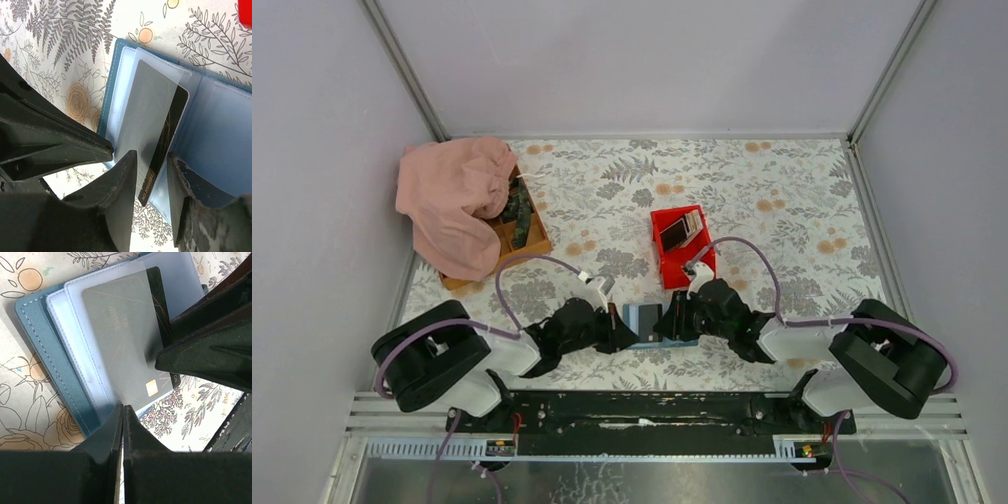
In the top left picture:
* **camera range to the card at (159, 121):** 15 cm
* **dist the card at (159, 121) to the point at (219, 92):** 4 cm
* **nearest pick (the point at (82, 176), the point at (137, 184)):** The point at (137, 184)
